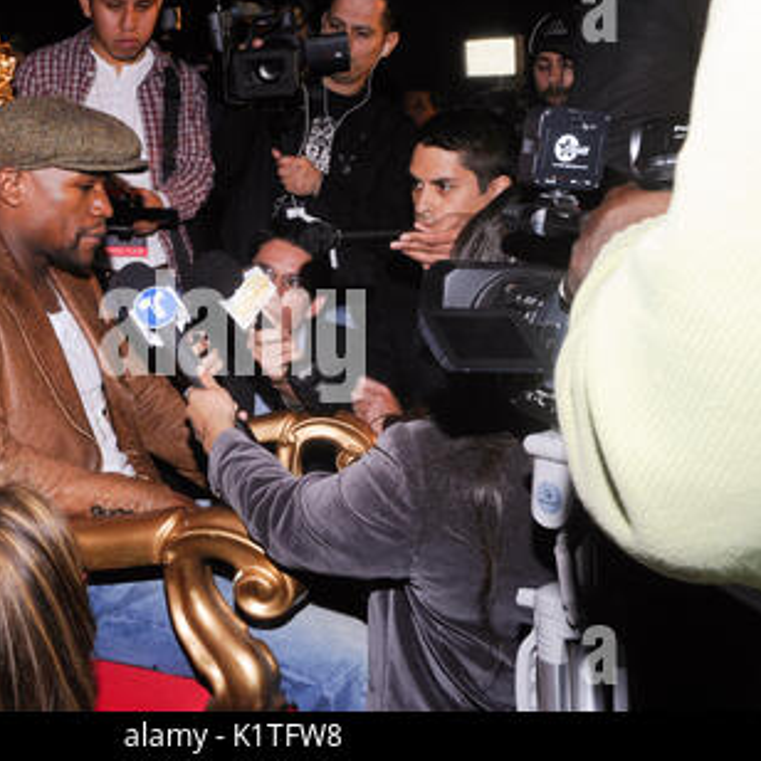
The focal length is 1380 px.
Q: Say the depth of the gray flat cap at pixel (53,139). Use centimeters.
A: Roughly 189.3 cm
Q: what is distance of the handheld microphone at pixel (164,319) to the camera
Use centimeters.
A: Roughly 179.8 cm
